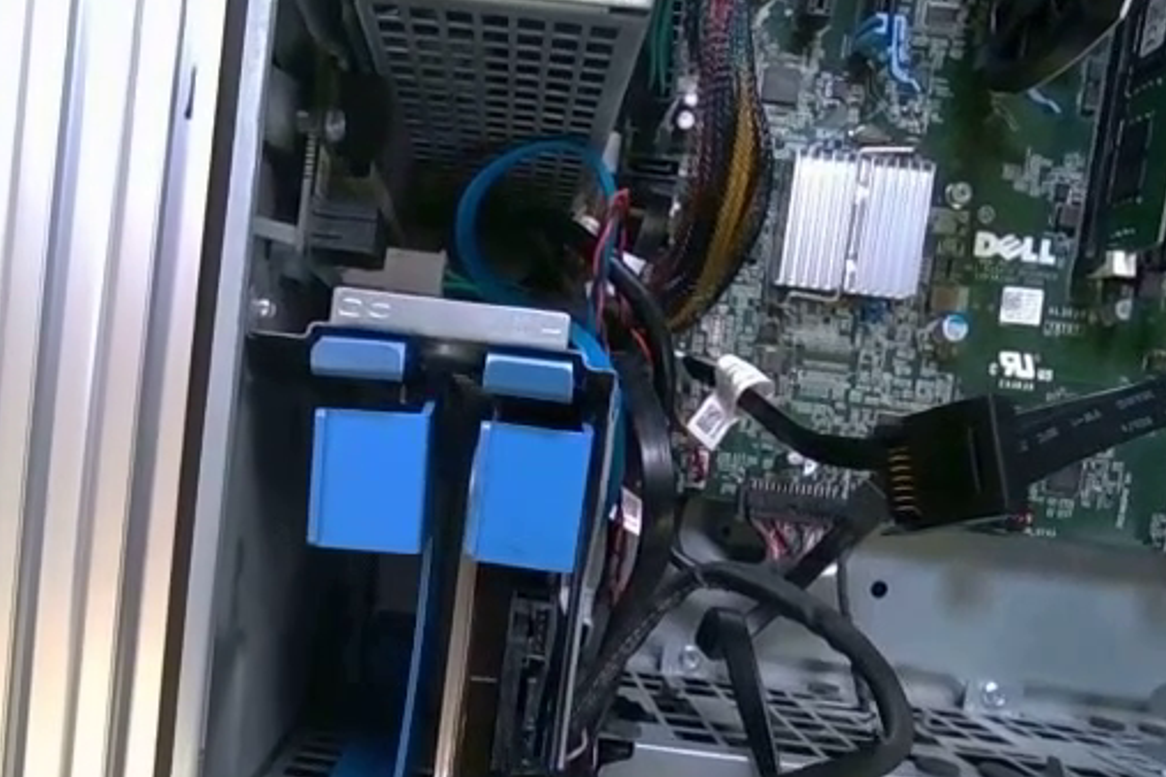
how wide the connector at pixel (950, 472) is, in centimeters?

approximately 1.6 centimeters

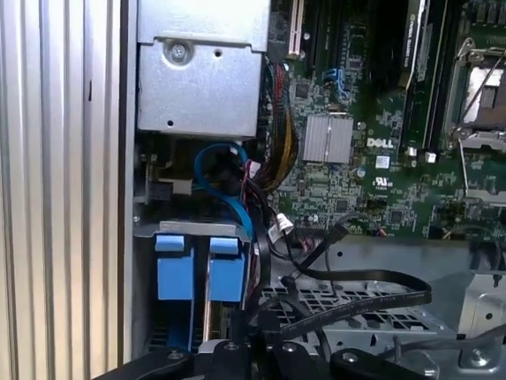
how wide the blue bracket at pixel (228, 256) is, in centimeters?

approximately 2.1 centimeters

